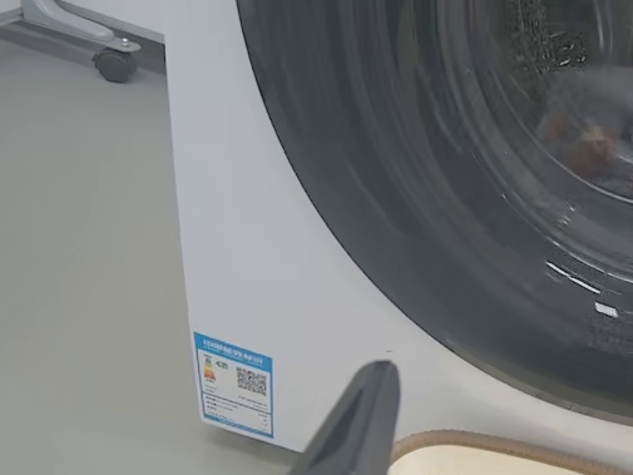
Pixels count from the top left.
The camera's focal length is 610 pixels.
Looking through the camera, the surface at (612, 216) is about 33.5cm away.
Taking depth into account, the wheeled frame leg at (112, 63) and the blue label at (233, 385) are 73.5cm apart.
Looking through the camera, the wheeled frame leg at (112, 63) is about 109.0cm away.
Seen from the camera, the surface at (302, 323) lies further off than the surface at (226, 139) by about 6.1cm.
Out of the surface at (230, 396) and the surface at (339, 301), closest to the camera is the surface at (339, 301).
